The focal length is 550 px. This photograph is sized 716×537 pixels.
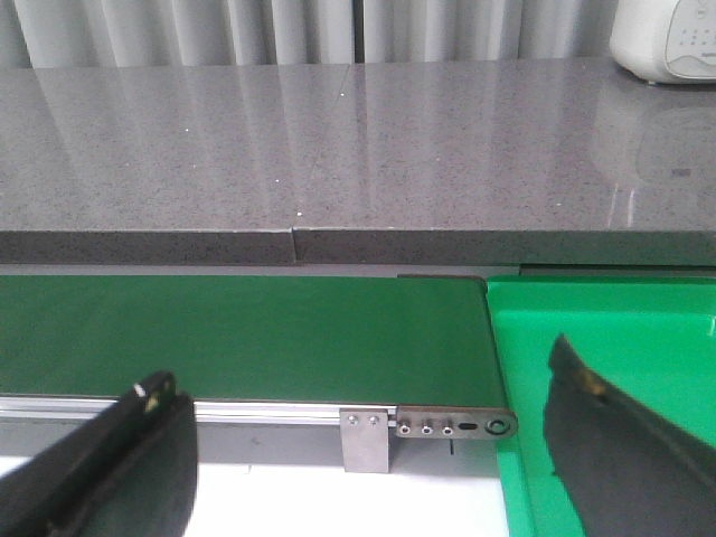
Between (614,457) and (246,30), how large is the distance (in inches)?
44.31

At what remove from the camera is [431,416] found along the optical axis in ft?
1.224

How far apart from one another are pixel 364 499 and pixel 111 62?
1062 mm

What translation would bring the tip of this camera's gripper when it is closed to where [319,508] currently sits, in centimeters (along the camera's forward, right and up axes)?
(27.8, -2.8, -14.8)

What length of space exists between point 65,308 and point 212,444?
0.587 ft

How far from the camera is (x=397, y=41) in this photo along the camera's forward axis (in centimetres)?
107.5

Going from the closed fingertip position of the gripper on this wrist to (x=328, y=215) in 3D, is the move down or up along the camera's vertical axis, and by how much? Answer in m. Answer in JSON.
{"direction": "up", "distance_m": 0.073}

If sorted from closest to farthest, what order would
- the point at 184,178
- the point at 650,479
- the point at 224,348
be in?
the point at 650,479 → the point at 224,348 → the point at 184,178

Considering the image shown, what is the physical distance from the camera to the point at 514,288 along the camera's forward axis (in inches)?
21.62

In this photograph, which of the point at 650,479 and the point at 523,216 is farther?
the point at 523,216

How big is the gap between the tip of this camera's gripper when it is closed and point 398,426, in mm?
277

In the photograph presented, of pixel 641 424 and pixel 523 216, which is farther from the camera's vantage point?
pixel 523 216

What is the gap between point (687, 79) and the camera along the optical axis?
32.35 inches

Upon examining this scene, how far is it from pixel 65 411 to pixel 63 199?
29.8 centimetres

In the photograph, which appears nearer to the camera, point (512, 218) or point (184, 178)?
point (512, 218)

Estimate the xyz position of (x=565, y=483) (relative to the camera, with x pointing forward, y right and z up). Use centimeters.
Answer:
(10.8, 4.1, -4.4)

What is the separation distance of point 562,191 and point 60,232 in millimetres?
512

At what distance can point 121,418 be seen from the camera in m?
0.091

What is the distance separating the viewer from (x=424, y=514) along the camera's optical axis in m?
0.388

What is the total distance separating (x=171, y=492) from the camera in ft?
0.347

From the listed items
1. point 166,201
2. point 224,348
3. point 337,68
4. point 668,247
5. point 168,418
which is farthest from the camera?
point 337,68

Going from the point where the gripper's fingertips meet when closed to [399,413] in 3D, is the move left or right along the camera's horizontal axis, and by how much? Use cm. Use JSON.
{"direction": "right", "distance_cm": 2.8}

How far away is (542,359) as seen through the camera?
50.5 centimetres

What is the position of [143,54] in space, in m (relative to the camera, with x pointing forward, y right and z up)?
(1.127, -0.427, 0.408)

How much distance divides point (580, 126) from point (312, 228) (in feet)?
1.368

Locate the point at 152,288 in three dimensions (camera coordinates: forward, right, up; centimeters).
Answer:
(50.2, -18.3, -3.0)

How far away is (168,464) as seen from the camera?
10.4 cm
